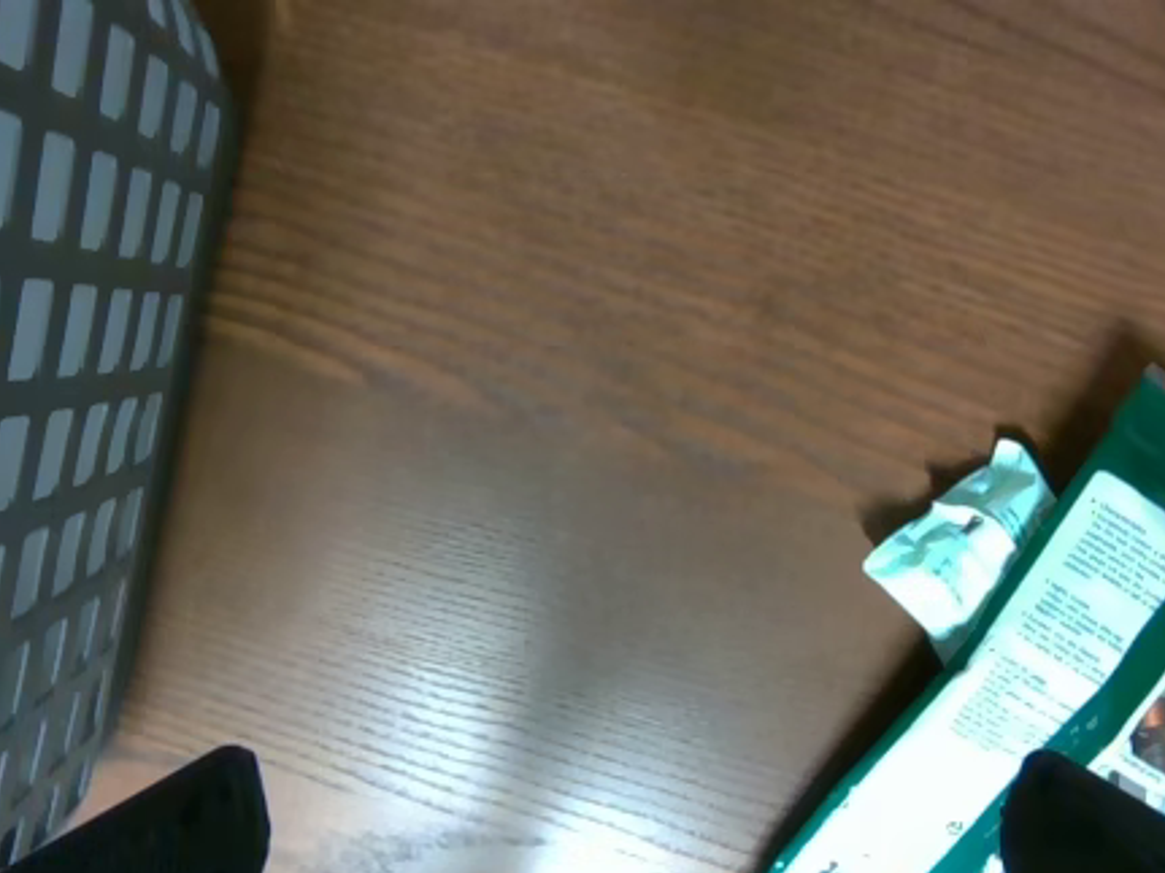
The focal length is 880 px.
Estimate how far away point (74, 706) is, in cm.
32.3
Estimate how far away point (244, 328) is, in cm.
36.6
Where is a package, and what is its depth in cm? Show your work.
Pixel: (936, 566)
Opposite edges: (907, 608), (1047, 486)
Apparent size = √((1047 − 907)² + (608 − 486)²) = 186 px
True size ≈ 7.5 cm
Depth = focal length × true size ÷ apparent size = 880 × 7.5 ÷ 186 = 35.5 cm
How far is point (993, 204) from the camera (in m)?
0.361
